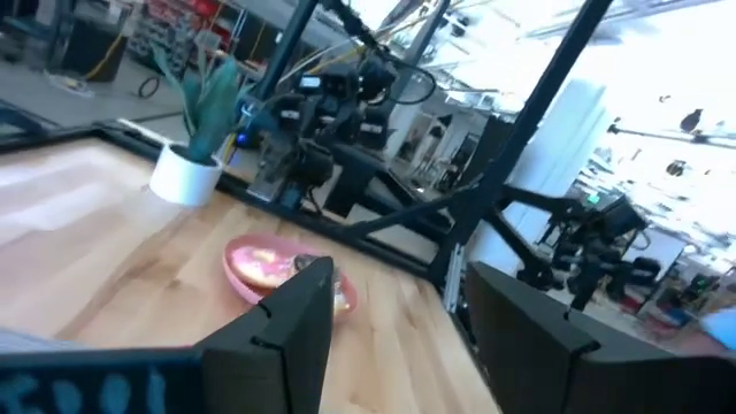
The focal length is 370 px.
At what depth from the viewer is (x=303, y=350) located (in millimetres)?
75

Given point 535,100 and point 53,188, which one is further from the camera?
point 535,100

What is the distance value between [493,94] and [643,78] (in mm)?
1432

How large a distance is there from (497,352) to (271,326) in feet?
0.165

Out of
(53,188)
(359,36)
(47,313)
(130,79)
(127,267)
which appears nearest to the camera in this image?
(47,313)

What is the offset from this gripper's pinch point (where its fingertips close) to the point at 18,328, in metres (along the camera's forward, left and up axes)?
(0.167, 0.274, -0.069)

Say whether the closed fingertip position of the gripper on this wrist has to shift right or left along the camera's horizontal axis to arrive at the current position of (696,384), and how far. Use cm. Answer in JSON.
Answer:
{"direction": "right", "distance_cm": 2.3}

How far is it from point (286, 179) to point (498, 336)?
66.0 cm

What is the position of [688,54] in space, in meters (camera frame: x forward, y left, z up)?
(3.119, -2.684, 1.324)

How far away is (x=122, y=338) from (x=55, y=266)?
0.111 metres

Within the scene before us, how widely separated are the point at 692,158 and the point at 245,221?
4.136 metres

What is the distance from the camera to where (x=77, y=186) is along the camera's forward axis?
0.476 metres

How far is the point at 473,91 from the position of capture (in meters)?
3.259

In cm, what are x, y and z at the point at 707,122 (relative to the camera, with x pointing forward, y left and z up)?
(328.1, -299.9, 78.9)

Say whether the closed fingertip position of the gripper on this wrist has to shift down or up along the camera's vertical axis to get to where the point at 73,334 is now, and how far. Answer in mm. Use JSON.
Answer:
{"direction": "down", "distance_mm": 78}

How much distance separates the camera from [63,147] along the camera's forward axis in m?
0.553

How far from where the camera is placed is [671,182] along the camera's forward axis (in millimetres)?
3408

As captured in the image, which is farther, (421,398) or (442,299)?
(442,299)

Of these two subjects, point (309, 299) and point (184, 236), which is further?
point (184, 236)

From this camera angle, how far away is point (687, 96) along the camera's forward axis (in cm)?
329.6

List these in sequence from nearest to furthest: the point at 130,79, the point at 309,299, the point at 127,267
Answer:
the point at 309,299, the point at 127,267, the point at 130,79

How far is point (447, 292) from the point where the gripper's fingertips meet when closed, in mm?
584

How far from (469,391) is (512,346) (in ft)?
1.430

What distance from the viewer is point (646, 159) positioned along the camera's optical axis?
3484mm

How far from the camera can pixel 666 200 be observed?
3.424m

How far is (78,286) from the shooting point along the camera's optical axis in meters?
0.334

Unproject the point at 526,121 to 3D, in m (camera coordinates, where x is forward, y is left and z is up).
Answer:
(0.690, -0.288, 0.167)
